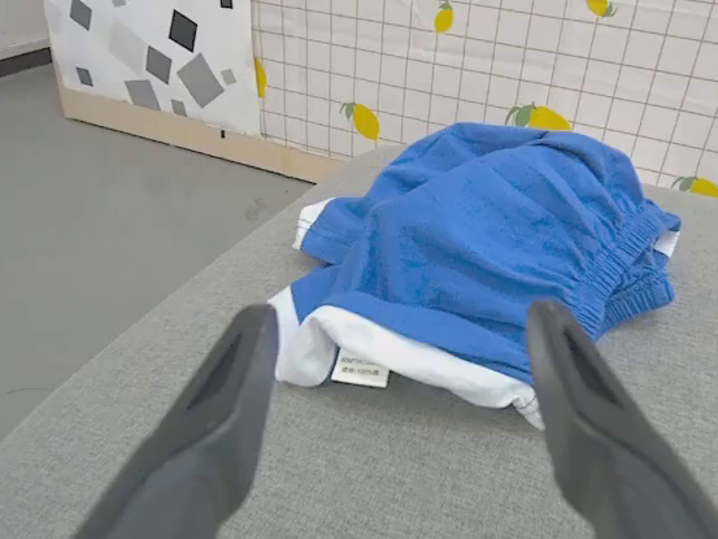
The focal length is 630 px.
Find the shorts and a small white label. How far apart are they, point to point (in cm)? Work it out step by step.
Shorts: pixel (482, 235), depth ~ 30.8 cm
Small white label: pixel (360, 366), depth ~ 28.4 cm
Offset in the image plane ~ 8.4 cm
Depth offset = 30.8 - 28.4 = 2.4 cm
Distance = sqrt(offset in the image plane**2 + depth offset**2) = sqrt(8.4**2 + 2.4**2) = 8.7 cm
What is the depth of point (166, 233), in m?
1.12
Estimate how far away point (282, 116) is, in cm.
121.9
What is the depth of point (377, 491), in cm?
26.2
